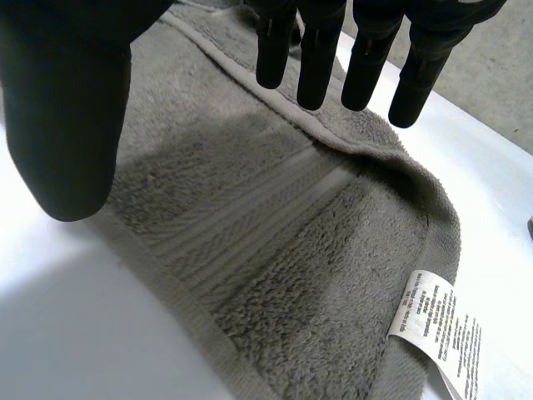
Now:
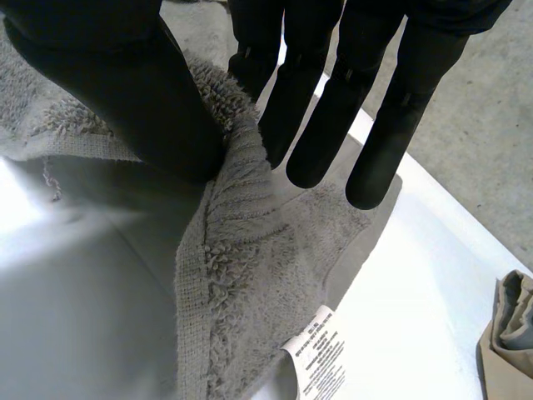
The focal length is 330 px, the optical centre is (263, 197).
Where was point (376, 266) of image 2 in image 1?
[423, 160]
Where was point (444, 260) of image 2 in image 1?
[486, 165]
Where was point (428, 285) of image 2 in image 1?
[474, 178]
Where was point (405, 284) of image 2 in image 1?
[452, 175]
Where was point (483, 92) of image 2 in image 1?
[505, 15]
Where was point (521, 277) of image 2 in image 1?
out of view
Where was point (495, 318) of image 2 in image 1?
out of view
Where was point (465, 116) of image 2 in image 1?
[489, 43]
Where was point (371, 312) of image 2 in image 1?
hidden
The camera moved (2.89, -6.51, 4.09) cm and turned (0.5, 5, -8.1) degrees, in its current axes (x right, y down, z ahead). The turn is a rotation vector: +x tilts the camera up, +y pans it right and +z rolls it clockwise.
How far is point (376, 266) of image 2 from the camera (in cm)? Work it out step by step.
Same point in image 1: (423, 160)
Lens distortion: small
With the camera's turn undone = (423, 160) rotated by (-0.5, -5, 8.1) degrees = (392, 184)
Shift in y = 184 - 266 = -82 px
Pixels from centre = 184 - 197 = -13 px
Depth = (focal length · move down - pixels from centre · move ahead) / shift = (330 · (-6.51) - (-13) · 4.09) / (-82) = (-2148.3 - (-53.17)) / (-82) = -2095.13 / (-82) = 25.6 cm
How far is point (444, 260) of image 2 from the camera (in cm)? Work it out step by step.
Same point in image 1: (486, 165)
Lens distortion: small
With the camera's turn undone = (486, 165) rotated by (-0.5, -5, 8.1) degrees = (448, 198)
Shift in y = 198 - 260 = -62 px
Pixels from centre = 198 - 197 = 1 px
Depth = (focal length · move down - pixels from centre · move ahead) / shift = (330 · (-6.51) - 1 · 4.09) / (-62) = (-2148.3 - 4.09) / (-62) = -2152.39 / (-62) = 34.7 cm
